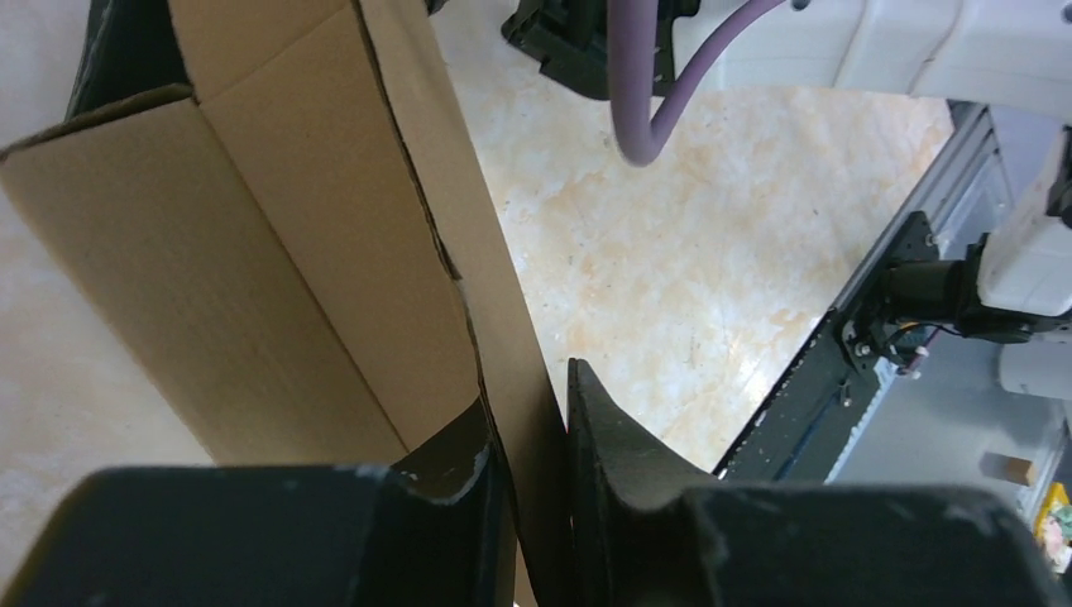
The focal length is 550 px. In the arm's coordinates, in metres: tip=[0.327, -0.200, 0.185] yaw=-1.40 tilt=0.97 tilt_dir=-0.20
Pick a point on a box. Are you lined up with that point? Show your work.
Box: at (254, 205)
Going straight down, the gripper lands at: (395, 340)
Offset right in the picture ~ -0.070 m
Offset up in the picture ~ 0.048 m
Picture right, in the arm's axes = (cos(yaw), sin(yaw)) = (cos(-1.40), sin(-1.40)) = (0.170, -0.985)
Picture up, in the arm's axes = (-sin(yaw), cos(yaw)) = (0.985, 0.170)
Move = offset right * picture right + offset up * picture up = -0.070 * (0.170, -0.985) + 0.048 * (0.985, 0.170) = (0.035, 0.077) m
Target = tip + move = (0.327, -0.200) + (0.035, 0.077) = (0.362, -0.123) m
Length of the move = sqrt(0.035**2 + 0.077**2) = 0.085 m
Lined up (within 0.02 m)? 0.085 >= 0.02, so no
